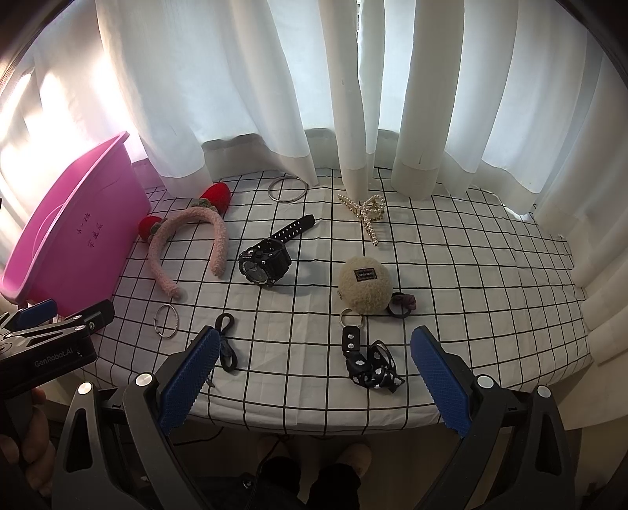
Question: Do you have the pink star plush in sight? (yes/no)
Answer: No.

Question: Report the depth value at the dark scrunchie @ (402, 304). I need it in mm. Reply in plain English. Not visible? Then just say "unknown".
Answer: Relative to the camera, the dark scrunchie @ (402, 304) sits at a depth of 297 mm.

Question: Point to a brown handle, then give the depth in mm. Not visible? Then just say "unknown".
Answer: unknown

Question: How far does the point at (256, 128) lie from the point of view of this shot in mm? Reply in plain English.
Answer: The point at (256, 128) has a depth from the camera of 388 mm.

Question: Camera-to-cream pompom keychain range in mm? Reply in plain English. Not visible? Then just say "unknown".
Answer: From where the picture was taken, the cream pompom keychain is about 273 mm away.

